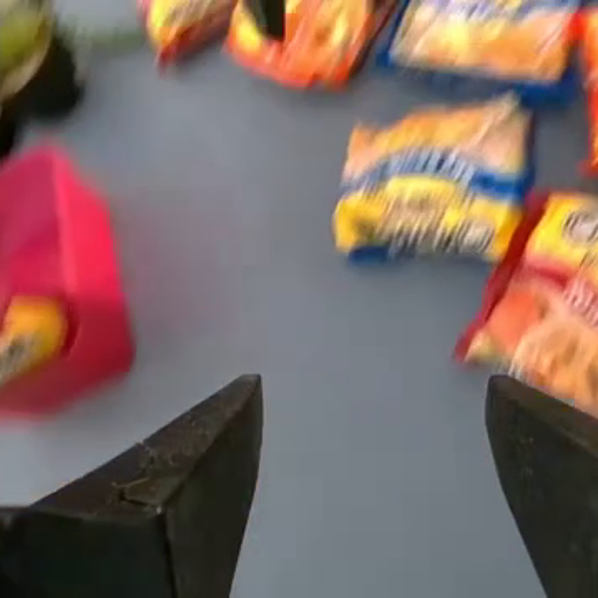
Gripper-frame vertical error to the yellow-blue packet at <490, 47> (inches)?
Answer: up: 3.7
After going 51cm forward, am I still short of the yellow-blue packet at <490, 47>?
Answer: no
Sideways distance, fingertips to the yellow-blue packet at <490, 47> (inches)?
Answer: right: 3.8
